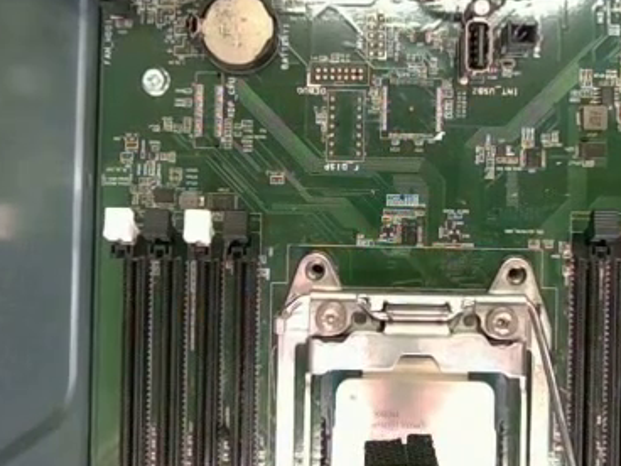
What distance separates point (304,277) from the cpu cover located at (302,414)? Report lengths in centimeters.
About 3.8 cm.

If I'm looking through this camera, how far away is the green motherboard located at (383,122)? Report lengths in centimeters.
About 18.6 cm from the camera.

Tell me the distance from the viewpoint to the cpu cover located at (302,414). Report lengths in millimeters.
188 mm.

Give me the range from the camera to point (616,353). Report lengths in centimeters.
That's 17.9 cm.

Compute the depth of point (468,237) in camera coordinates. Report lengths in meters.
About 0.185 m.

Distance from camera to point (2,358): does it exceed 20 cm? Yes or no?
no

